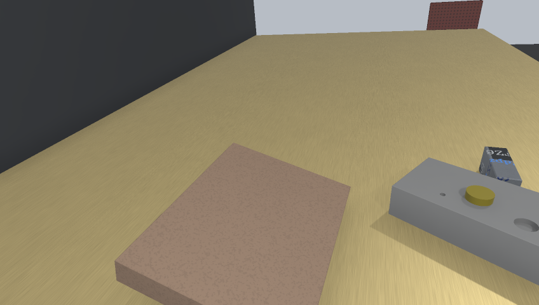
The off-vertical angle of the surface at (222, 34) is 0 degrees.
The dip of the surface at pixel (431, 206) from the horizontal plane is 90 degrees.
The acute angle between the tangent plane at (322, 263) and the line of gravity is 74 degrees.
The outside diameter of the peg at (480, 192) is 2.1 centimetres.
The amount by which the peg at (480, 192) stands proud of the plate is 0.7 centimetres.
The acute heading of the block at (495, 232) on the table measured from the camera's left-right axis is 48 degrees.
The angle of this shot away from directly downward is 62 degrees.
